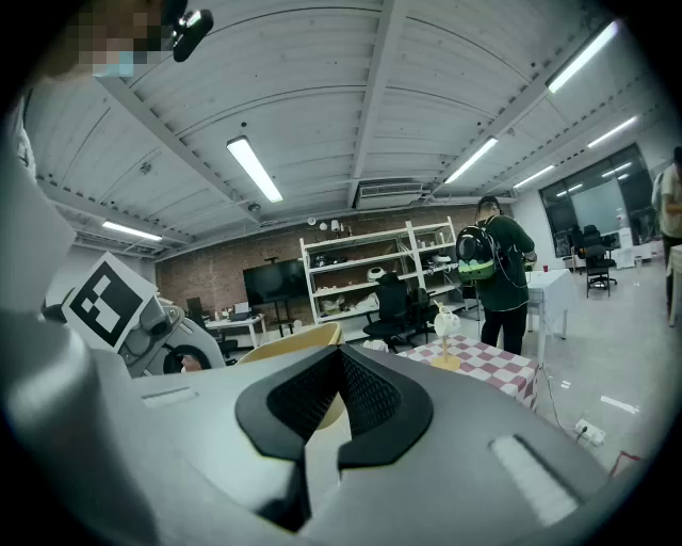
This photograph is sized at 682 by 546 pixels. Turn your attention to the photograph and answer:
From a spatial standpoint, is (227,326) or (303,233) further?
(303,233)

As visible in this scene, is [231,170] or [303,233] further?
[303,233]

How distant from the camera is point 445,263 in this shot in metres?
2.862

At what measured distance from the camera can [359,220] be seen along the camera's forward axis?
11.181 ft

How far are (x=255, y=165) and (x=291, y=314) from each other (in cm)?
267.1

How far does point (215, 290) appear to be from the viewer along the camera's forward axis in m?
3.151

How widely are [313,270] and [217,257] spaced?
8.160 feet

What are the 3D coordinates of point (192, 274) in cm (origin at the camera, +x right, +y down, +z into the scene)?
(-369.3, 14.1, 316.2)

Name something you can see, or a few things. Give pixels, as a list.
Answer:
- container [293,344]
- table [485,362]

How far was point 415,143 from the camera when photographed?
6.149ft

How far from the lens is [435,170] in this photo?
256.4cm

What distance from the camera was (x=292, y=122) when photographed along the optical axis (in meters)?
1.310

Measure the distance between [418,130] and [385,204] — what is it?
162.4cm

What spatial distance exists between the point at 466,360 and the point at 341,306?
2261mm

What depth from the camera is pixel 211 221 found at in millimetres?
2843

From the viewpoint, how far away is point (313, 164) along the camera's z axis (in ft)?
6.842

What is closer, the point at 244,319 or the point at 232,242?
the point at 244,319

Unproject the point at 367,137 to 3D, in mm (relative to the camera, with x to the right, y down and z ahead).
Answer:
(287, -1466, 1489)
